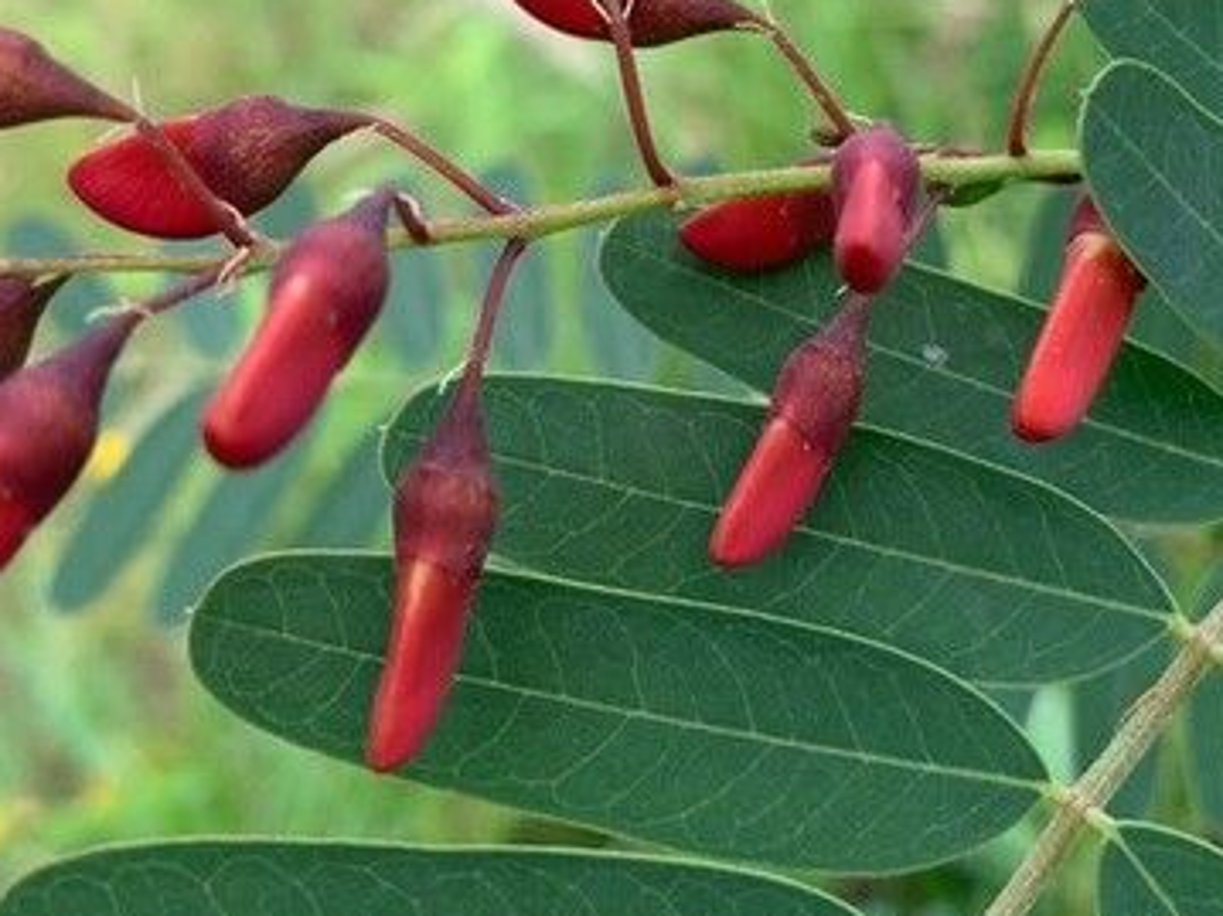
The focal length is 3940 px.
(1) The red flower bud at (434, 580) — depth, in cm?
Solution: Close to 14.8 cm.
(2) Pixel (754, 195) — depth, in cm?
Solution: Close to 16.3 cm.
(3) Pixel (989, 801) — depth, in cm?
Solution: Close to 16.2 cm.
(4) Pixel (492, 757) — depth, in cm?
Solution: Close to 15.4 cm.
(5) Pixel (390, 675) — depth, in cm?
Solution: Close to 14.8 cm.
